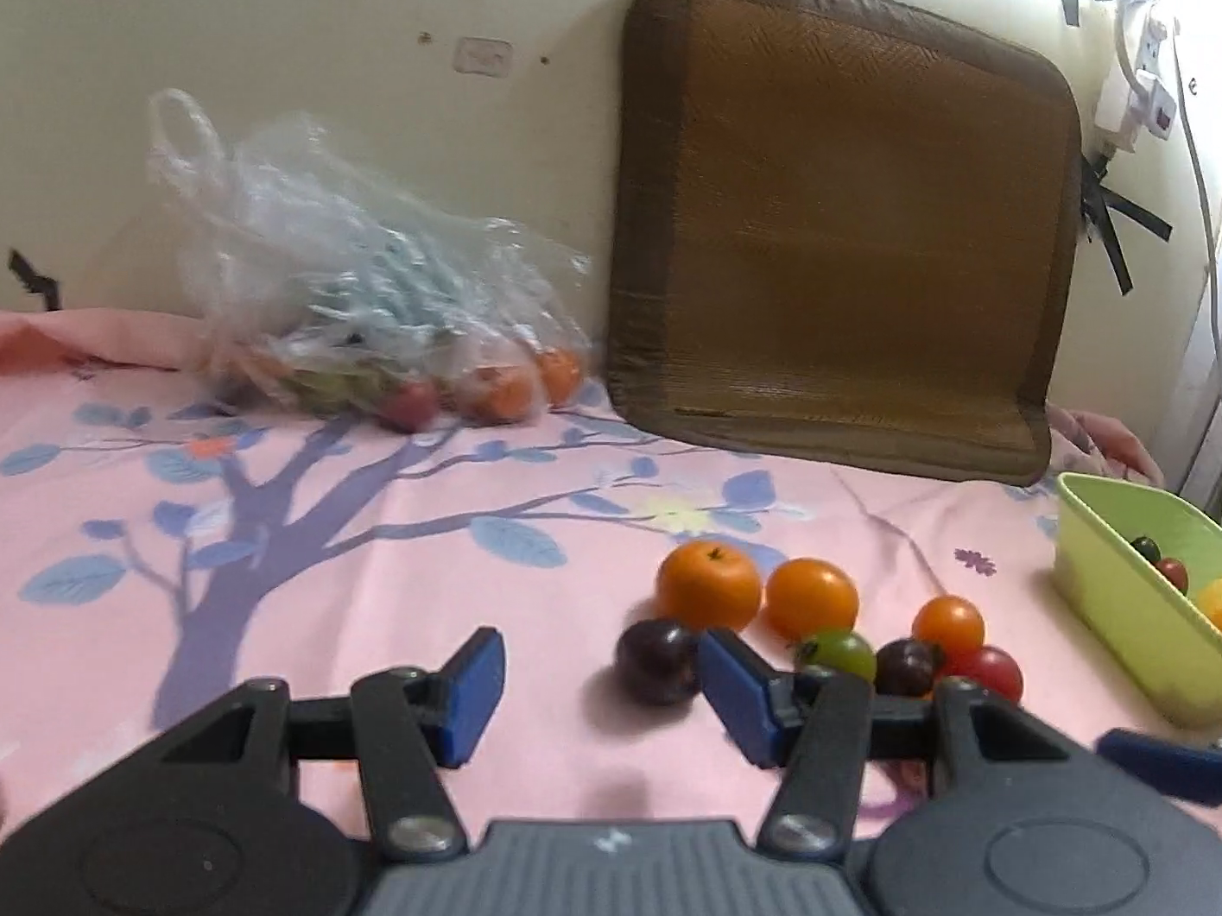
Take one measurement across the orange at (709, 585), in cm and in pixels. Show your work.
True size ≈ 3.6 cm
Edges: (655, 584), (761, 587)
Size in the image = √((761 - 655)² + (587 - 584)²) = 106 px
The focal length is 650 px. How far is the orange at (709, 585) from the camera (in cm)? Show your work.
Depth = focal length × true size / size in the image = 650 × 3.6 / 106 = 22.1 cm
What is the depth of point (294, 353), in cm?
29.7
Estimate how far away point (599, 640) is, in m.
0.21
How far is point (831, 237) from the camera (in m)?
0.40
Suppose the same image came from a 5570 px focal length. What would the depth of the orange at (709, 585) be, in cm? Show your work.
Depth = focal length × true size / size in the image = 5570 × 3.6 / 106 = 189.2 cm
